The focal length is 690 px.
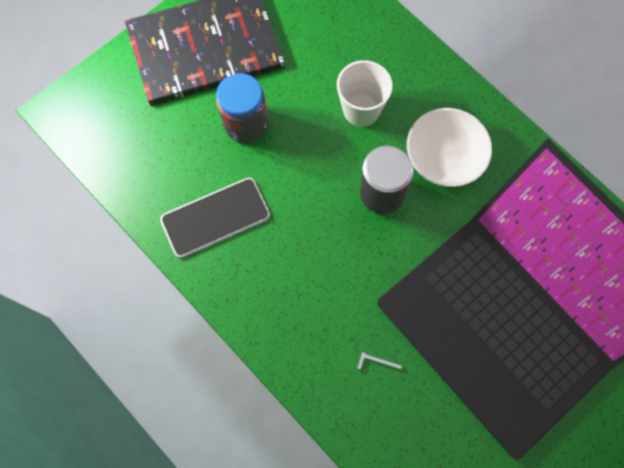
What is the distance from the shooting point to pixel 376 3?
4.027 feet

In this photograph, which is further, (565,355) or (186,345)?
(186,345)

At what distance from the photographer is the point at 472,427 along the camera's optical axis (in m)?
1.011

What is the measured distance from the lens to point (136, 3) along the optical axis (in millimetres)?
2197

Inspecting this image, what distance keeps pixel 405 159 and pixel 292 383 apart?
0.372 metres

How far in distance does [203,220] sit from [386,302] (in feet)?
1.034

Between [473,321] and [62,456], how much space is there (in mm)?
668

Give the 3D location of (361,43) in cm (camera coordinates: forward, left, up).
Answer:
(120.4, -8.6, 33.1)

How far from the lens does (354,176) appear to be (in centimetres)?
113.0

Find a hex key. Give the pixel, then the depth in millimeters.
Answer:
[376,360], 1036 millimeters

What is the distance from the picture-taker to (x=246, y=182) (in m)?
1.121

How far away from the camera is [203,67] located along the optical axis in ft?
3.839

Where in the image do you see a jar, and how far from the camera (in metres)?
(243,108), 1.050 metres

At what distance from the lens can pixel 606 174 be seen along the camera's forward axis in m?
2.010

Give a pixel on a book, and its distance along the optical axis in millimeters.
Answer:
[202,46], 1182 millimeters

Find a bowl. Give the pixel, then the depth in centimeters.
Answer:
(448, 147), 113.9 centimeters

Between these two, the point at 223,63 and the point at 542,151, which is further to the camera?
the point at 223,63

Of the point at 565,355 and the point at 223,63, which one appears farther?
the point at 223,63

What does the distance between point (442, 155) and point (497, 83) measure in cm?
108.1

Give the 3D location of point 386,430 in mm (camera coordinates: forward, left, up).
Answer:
(1012, -109, -288)

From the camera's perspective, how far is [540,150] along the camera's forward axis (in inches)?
38.24
